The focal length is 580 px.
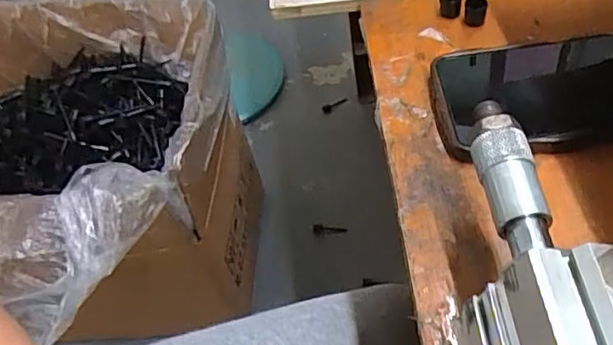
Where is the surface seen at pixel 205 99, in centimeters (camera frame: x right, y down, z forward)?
(-12.2, -9.2, 74.1)

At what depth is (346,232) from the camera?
1132 millimetres

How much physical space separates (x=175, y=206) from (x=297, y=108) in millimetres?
670

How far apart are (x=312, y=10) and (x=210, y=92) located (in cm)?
39.3

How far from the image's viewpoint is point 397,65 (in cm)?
36.3

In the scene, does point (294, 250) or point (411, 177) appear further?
point (294, 250)

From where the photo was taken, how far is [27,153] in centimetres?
88.0

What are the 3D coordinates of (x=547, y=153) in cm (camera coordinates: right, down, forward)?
(13.3, -1.0, 30.4)

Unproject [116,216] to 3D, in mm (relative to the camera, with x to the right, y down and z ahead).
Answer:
(-195, 44, 651)

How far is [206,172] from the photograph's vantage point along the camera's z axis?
0.715 m

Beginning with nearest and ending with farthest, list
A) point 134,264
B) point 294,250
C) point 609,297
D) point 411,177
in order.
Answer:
point 609,297, point 411,177, point 134,264, point 294,250

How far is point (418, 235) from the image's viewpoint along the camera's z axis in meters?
0.291

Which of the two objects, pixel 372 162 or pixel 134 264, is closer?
pixel 134 264

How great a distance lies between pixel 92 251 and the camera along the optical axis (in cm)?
64.6

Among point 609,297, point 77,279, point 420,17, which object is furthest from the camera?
point 77,279

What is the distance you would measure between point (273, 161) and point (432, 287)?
1.030m

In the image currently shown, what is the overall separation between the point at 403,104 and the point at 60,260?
45.2cm

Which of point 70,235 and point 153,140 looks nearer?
point 70,235

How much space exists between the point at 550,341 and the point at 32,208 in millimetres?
621

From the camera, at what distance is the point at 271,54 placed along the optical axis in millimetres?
1495

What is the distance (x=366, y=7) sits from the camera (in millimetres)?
401

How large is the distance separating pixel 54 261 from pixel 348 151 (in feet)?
2.333

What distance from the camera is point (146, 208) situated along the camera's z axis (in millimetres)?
666
